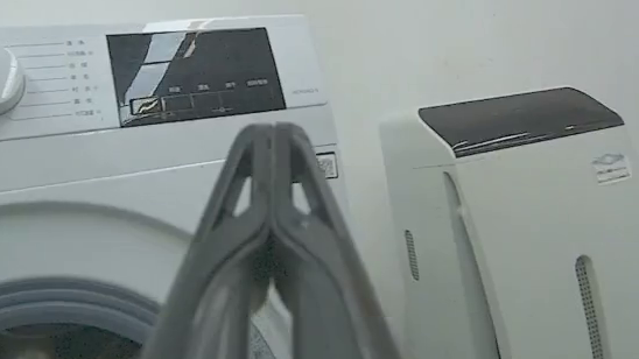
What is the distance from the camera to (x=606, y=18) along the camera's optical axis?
4.742ft

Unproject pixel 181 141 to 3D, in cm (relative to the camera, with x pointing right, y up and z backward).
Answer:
(-11.9, 3.2, -48.4)

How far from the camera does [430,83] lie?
48.70 inches

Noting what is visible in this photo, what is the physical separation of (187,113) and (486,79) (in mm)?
956

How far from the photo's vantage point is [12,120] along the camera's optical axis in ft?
1.41

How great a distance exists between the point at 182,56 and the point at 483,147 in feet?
1.64

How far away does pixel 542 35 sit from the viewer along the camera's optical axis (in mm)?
1360

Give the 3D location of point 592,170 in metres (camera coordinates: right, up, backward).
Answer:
(0.420, 0.015, -0.910)

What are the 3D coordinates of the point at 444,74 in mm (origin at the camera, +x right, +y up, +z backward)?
(272, 232, -1252)

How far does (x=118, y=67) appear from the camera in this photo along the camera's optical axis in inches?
18.60

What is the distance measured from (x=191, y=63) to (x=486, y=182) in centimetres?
48.5

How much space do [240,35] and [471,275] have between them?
511mm

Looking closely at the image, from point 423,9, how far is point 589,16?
48.5 centimetres

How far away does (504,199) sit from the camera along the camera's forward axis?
83.1 centimetres

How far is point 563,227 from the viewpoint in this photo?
876 mm

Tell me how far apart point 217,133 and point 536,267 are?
1.820 feet

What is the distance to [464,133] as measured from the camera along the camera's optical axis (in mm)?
869

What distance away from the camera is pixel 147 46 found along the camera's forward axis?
489mm
